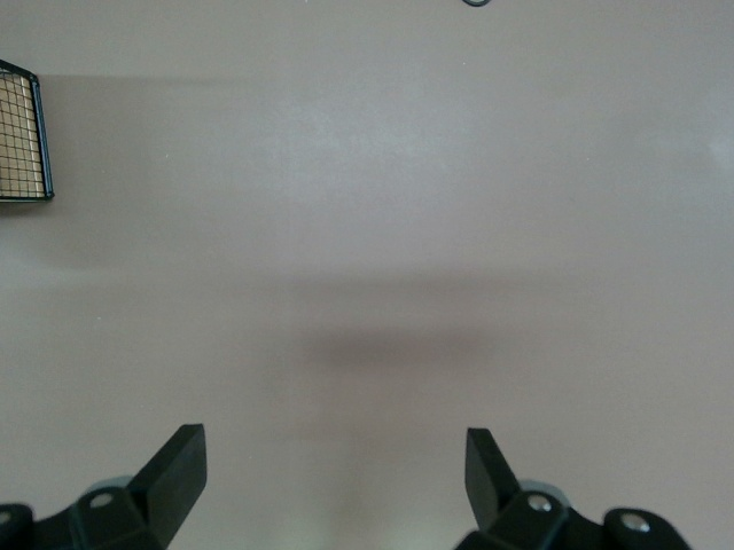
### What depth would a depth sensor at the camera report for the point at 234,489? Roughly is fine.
65 cm.

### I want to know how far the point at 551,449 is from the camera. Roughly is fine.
63 cm.

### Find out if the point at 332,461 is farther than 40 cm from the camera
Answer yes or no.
Yes.

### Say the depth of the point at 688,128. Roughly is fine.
56 cm.

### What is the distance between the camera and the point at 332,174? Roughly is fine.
58 cm.

